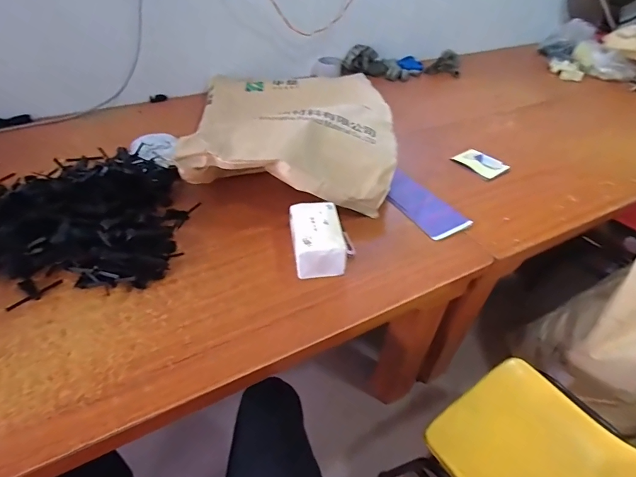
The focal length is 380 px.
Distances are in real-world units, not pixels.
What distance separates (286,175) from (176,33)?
69.1 cm

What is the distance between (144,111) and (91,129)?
0.15 m

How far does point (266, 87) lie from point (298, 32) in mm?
303

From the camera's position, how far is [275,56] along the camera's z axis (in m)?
1.32

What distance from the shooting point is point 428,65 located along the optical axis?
1422 mm

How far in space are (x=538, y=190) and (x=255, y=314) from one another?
2.437 feet

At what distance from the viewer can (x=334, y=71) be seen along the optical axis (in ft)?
4.33

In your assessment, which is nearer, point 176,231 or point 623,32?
point 176,231

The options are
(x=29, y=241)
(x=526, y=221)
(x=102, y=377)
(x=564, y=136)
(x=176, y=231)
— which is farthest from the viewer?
(x=564, y=136)

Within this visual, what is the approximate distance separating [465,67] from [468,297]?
1024 millimetres

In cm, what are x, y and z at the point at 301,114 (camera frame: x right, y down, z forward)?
(-3.5, -26.0, 80.3)

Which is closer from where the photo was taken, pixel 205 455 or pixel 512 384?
pixel 512 384

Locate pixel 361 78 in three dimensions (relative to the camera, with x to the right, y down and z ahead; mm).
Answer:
(137, -502, 1197)

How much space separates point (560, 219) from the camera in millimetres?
856

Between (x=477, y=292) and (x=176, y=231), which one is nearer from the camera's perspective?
(x=176, y=231)

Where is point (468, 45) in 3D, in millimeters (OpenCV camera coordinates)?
(632, -812, 1609)

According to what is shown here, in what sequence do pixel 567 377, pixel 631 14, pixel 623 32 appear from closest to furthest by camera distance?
pixel 567 377 < pixel 623 32 < pixel 631 14

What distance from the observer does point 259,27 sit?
1211mm

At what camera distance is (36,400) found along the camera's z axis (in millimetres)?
507

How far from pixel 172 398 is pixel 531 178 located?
36.54 inches

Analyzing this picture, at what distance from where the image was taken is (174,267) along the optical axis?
0.69 metres

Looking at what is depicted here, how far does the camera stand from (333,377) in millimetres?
1118

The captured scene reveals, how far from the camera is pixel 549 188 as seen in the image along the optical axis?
931 mm
